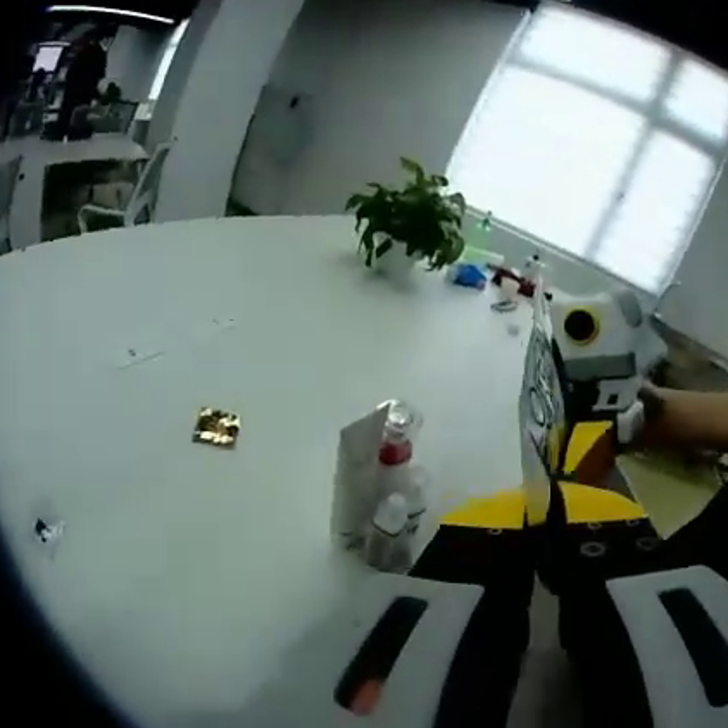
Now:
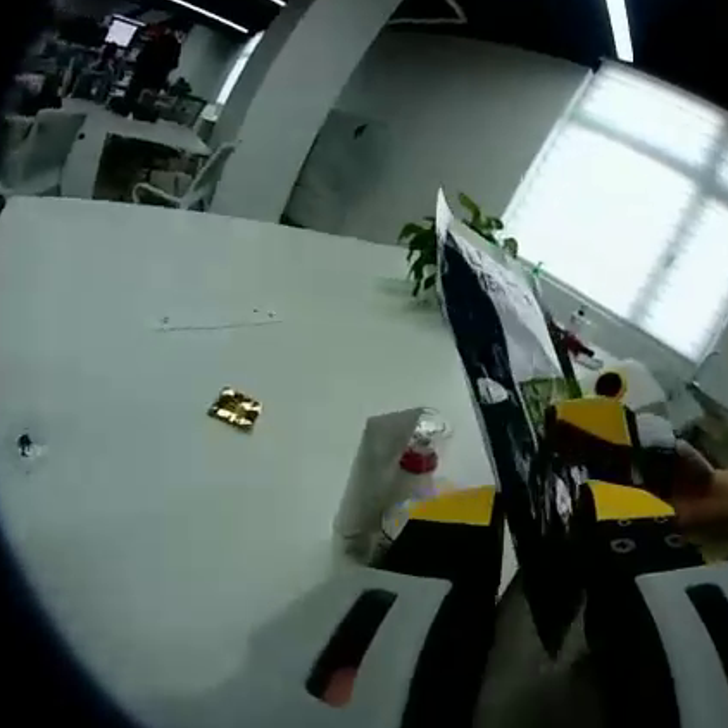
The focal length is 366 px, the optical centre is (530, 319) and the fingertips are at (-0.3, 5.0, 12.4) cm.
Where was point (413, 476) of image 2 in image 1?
[391, 469]
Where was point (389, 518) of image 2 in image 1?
[379, 514]
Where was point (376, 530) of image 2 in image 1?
[368, 525]
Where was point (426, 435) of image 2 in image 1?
[397, 428]
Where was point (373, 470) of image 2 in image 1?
[356, 470]
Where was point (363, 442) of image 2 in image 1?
[341, 445]
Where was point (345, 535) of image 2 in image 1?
[342, 534]
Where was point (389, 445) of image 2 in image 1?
[366, 444]
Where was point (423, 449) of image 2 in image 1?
[397, 441]
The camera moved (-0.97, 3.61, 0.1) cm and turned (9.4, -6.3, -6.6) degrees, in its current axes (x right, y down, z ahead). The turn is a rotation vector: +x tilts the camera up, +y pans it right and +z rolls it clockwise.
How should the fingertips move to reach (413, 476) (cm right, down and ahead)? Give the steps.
Same point in image 1: (391, 469)
Lens distortion: significant, but it mostly cancels in the depth
Corrected for the turn = (391, 469) rotated by (-9.4, 6.3, 6.6) degrees = (406, 521)
Shift in y = 521 − 476 = 45 px
Pixels from centre = 521 − 319 = 202 px
Depth = (focal length × move down − pixels from centre × move ahead) ÷ shift = (366 × 3.61 − 202 × 0.1) ÷ 45 = (1321.26 − 20.2) ÷ 45 = 1301.06 ÷ 45 = 28.9 cm
Right of the camera ≈ -10.3 cm
Down from the camera ≈ 13.9 cm
From the fingertips = (right, down, depth) − fingertips = (-10.3, 13.9, 28.9) − (-0.3, 5.0, 12.4) = (-10.0, 8.9, 16.5) cm
Would the fingertips close on that exact spot? no
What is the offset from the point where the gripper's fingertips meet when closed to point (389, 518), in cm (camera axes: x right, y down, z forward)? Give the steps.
Same point in image 1: (379, 514)
Lens distortion: significant, but it mostly cancels in the depth
Corrected for the turn = (379, 514) rotated by (-9.4, 6.3, 6.6) degrees = (386, 570)
Shift in y = 570 − 518 = 52 px
Pixels from centre = 570 − 319 = 251 px
Depth = (focal length × move down − pixels from centre × move ahead) ÷ shift = (366 × 3.61 − 251 × 0.1) ÷ 52 = (1321.26 − 25.1) ÷ 52 = 1296.16 ÷ 52 = 24.9 cm
Right of the camera ≈ -11.4 cm
Down from the camera ≈ 16.2 cm
From the fingertips = (right, down, depth) − fingertips = (-11.4, 16.2, 24.9) − (-0.3, 5.0, 12.4) = (-11.1, 11.2, 12.5) cm
Would the fingertips close on that exact spot? no
